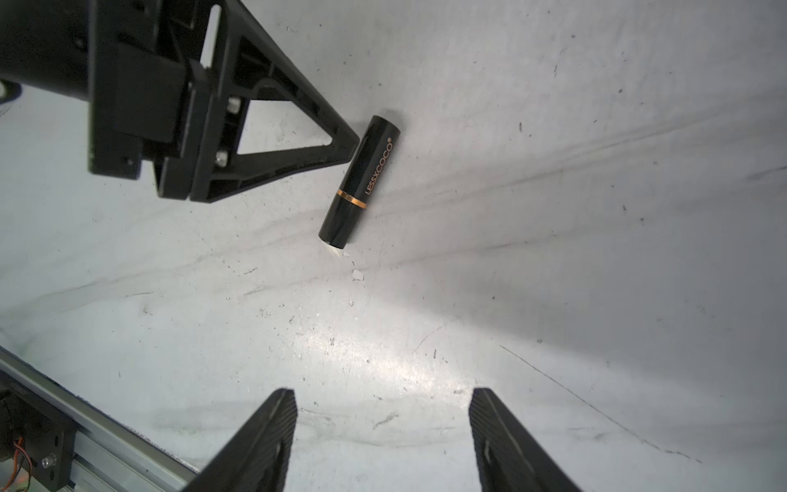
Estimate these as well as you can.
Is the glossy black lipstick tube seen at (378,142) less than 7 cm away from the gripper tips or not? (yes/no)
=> No
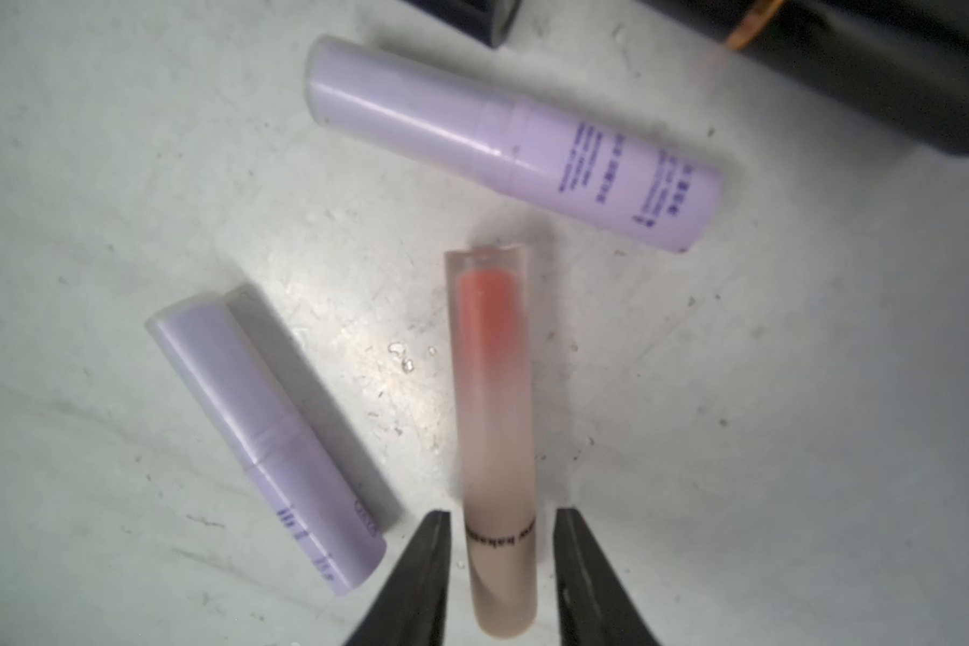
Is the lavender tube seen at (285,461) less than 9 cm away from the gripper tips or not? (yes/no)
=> Yes
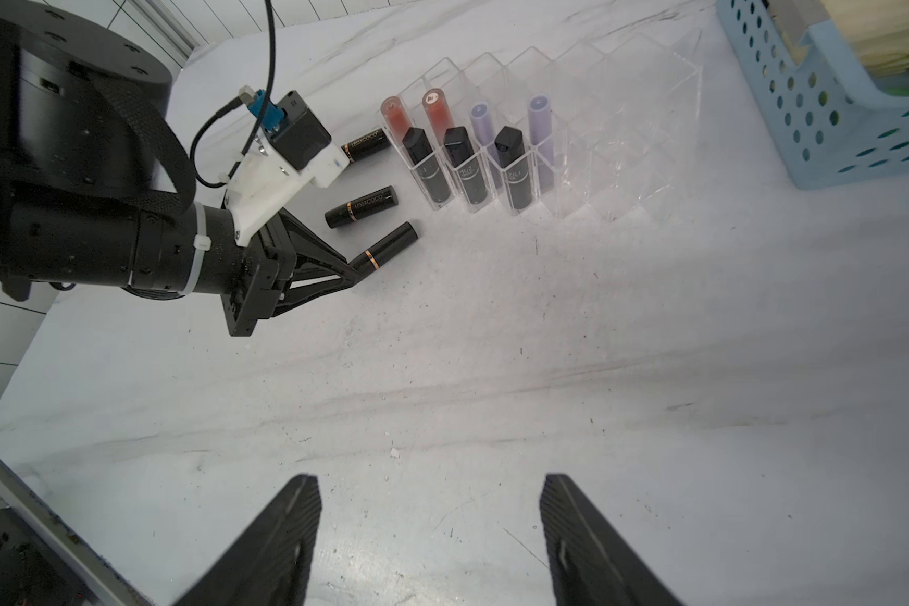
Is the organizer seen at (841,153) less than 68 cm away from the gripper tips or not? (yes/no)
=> Yes
